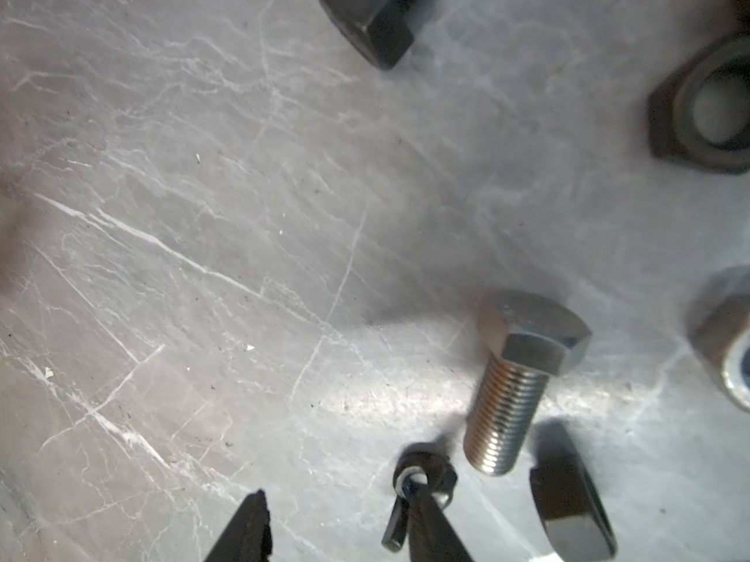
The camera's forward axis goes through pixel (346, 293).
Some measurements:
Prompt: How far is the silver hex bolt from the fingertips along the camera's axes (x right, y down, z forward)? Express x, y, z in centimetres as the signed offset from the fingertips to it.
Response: 4.7, -2.6, 1.0

